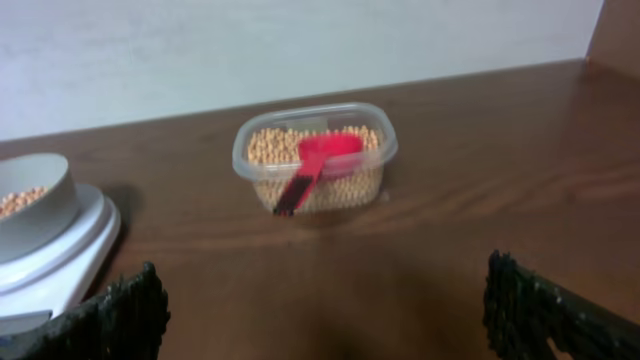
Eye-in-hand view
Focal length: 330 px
gripper advance to level with the red scoop at (332, 144) = 25.3 centimetres.
gripper advance to level with the scale at (47, 276) = 14.4 centimetres.
gripper advance to level with the bowl at (30, 228) = 15.2 centimetres.
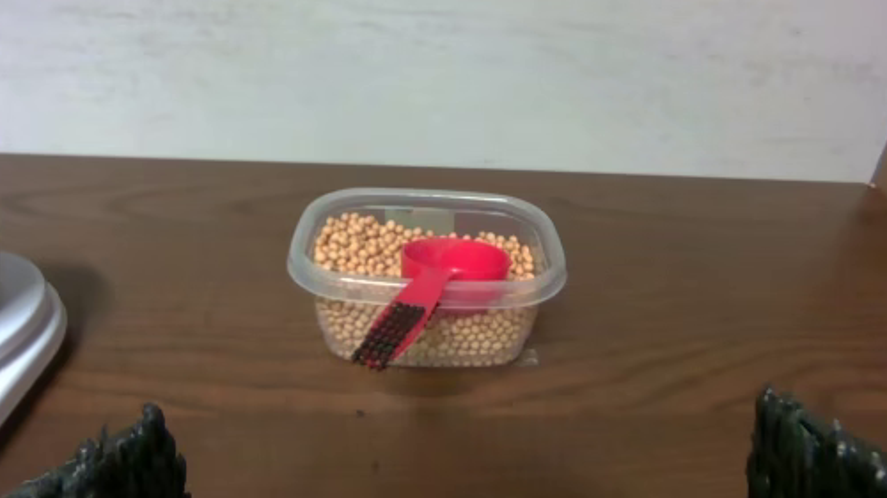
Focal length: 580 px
gripper advance to level with the red scoop at (387, 342) = 13.1 centimetres.
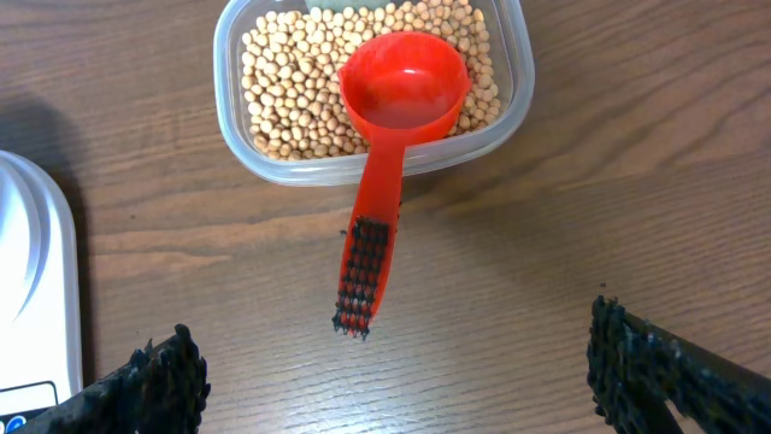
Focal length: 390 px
gripper advance to level with the scoop at (405, 83) = 15.6 centimetres.
